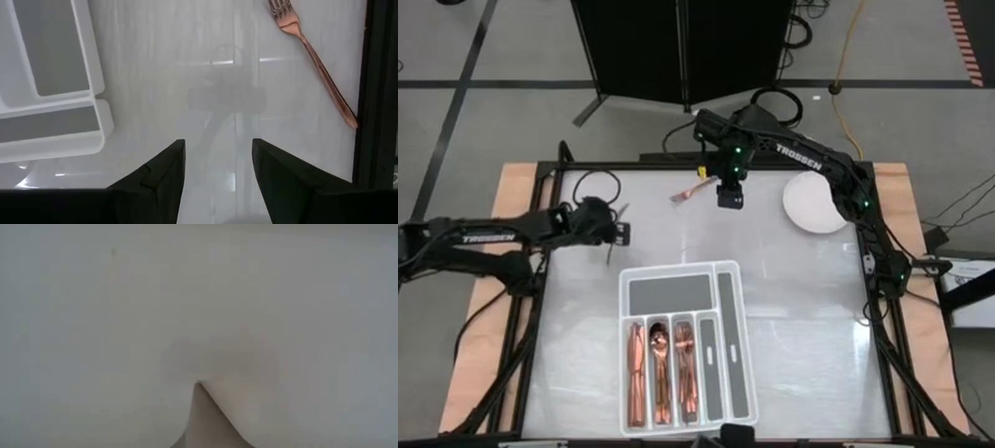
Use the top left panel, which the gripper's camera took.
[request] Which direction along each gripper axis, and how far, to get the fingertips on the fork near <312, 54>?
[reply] Right by 12.1 cm, up by 3.8 cm, forward by 14.3 cm.
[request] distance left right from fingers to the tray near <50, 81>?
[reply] Left by 21.3 cm.
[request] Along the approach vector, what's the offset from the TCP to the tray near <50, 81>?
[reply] 17.4 cm.
